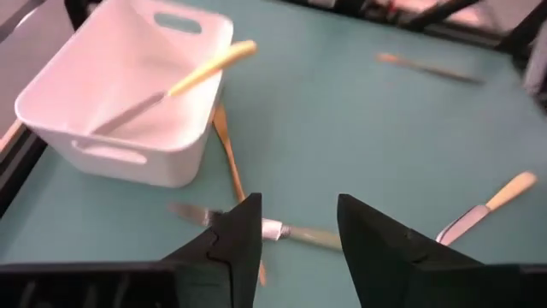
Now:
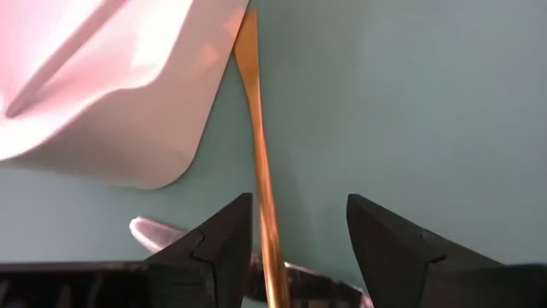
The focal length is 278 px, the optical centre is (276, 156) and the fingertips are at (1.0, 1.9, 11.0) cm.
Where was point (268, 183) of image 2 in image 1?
[241, 187]
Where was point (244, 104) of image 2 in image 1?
[220, 147]
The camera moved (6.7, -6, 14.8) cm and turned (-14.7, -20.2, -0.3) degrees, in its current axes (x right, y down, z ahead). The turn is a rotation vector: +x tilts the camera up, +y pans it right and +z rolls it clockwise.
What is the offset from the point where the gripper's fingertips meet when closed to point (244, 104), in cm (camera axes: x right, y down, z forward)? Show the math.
Match in image 1: (220, 147)
Lens distortion: small
Corrected for the turn = (220, 147) rotated by (14.7, 20.2, 0.3) degrees = (320, 73)
Parallax in x = 320 - 244 = 76 px
Pixels from centre = 320 - 276 = 44 px
Depth = (focal length · move right - pixels from centre · move ahead) / parallax = (278 · 6.7 - 44 · 14.8) / 76 = (1862.6 - 651.2) / 76 = 1211.4 / 76 = 15.9 cm
Right of the camera = (x - centre x) · depth / focal length = (244 - 276) · 15.9 / 278 = -1.8 cm
Down from the camera = (y - centre y) · depth / focal length = (104 - 156) · 15.9 / 278 = -3.0 cm
Offset = (right, down, depth) - fingertips = (-1.8, -3.0, 15.9) - (1.0, 1.9, 11.0) = (-2.8, -4.9, 4.9) cm
Is that point where the fingertips would close? no
